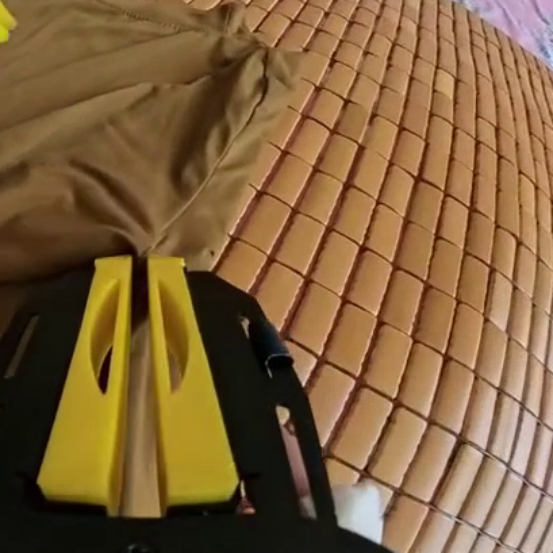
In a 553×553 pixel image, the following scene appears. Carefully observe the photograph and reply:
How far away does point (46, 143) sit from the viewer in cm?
17.9

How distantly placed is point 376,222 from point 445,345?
0.078 m

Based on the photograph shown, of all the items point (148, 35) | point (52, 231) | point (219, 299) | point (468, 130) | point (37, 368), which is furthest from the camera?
point (468, 130)

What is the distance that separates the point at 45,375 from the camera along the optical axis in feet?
0.219

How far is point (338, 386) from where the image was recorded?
0.588 ft

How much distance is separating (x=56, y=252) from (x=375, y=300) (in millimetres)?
164

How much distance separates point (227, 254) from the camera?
190mm

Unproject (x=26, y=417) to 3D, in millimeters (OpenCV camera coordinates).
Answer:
(-45, 28, 58)

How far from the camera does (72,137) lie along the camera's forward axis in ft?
0.610

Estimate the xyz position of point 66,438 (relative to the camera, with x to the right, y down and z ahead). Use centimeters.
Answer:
(-3.6, 3.1, 5.8)

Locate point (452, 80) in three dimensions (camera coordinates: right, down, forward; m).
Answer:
(0.170, -0.166, 0.310)

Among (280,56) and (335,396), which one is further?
(280,56)

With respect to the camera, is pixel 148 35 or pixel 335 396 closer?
pixel 335 396

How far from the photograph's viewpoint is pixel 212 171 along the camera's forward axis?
203 mm

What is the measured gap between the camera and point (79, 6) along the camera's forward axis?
0.230 metres

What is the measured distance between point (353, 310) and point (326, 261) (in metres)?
0.029

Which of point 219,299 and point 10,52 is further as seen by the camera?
point 10,52

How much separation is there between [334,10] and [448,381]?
315 millimetres

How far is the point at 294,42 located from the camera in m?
0.273

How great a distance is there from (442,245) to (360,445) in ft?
0.419

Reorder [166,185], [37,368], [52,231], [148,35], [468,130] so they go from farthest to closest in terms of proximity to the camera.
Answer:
[468,130] → [148,35] → [166,185] → [52,231] → [37,368]

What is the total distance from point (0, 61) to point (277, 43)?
21.3cm

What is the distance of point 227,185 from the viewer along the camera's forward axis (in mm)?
205
